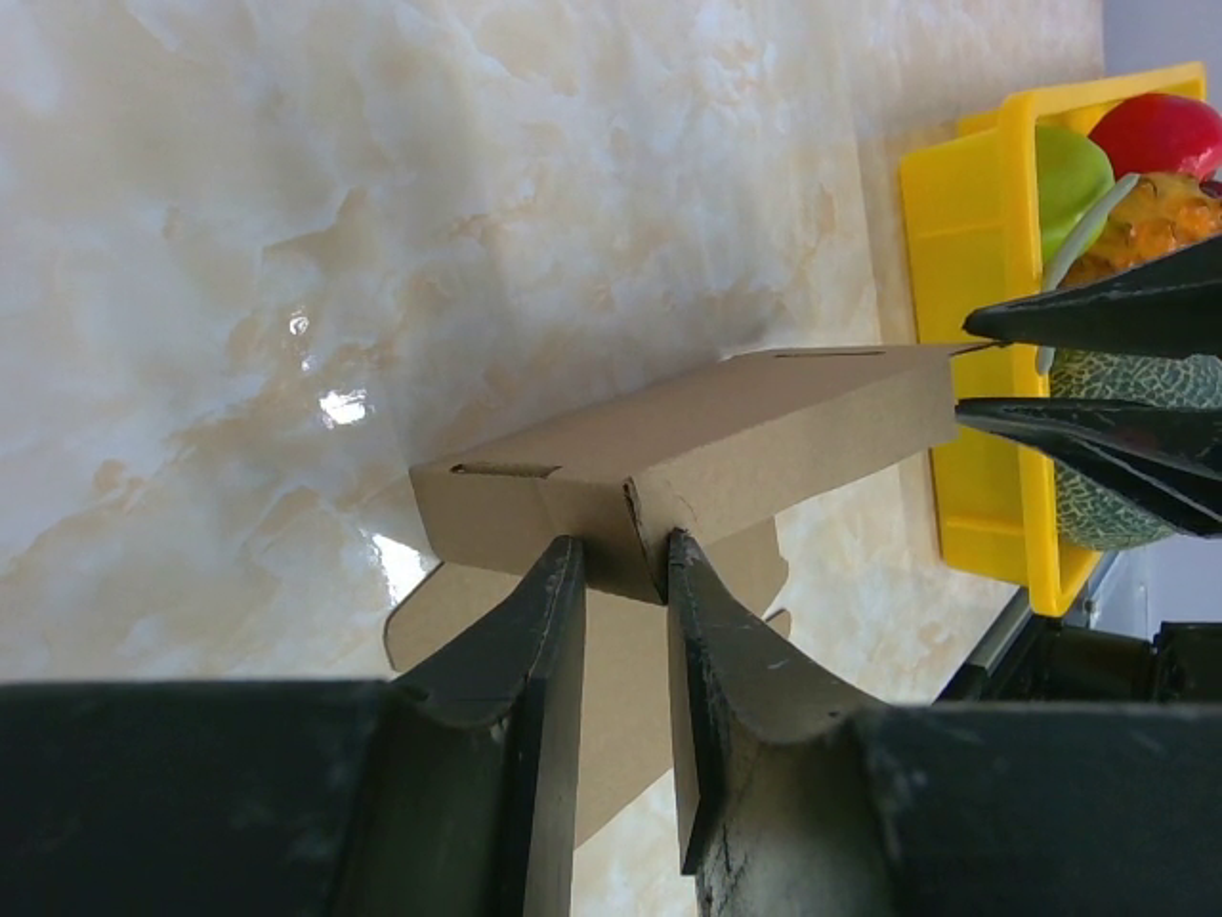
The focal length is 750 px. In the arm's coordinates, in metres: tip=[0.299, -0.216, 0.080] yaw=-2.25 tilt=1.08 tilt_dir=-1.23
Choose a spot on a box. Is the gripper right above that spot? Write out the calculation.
Box: at (728, 444)
Where the gripper would land: (625, 555)
Gap right in the image ≈ 0.018 m
Gap up in the image ≈ 0.022 m
Image right, in the arm's axes = (cos(yaw), sin(yaw)) = (cos(-2.25), sin(-2.25)) = (-0.628, -0.778)
Image up, in the arm's axes = (-sin(yaw), cos(yaw)) = (0.778, -0.628)
Move = gap right × image right + gap up × image up = 0.018 × (-0.628, -0.778) + 0.022 × (0.778, -0.628) = (0.006, -0.028) m
New position = tip + move = (0.299, -0.216) + (0.006, -0.028) = (0.305, -0.244) m
Length of the move = √(0.006² + (-0.028)²) = 0.029 m
Lined up (within 0.02 m)? 0.029 ≥ 0.02, so no
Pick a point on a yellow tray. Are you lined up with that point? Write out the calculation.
Yellow tray: at (969, 186)
Where the gripper would land: (625, 555)
Gap right in the image ≈ 0.234 m
Gap up in the image ≈ 0.135 m
Image right, in the arm's axes = (cos(yaw), sin(yaw)) = (cos(-2.25), sin(-2.25)) = (-0.628, -0.778)
Image up, in the arm's axes = (-sin(yaw), cos(yaw)) = (0.778, -0.628)
Move = gap right × image right + gap up × image up = 0.234 × (-0.628, -0.778) + 0.135 × (0.778, -0.628) = (-0.042, -0.267) m
New position = tip + move = (0.299, -0.216) + (-0.042, -0.267) = (0.257, -0.483) m
Length of the move = √((-0.042)² + (-0.267)²) = 0.270 m
Lined up (within 0.02 m)? 0.270 ≥ 0.02, so no
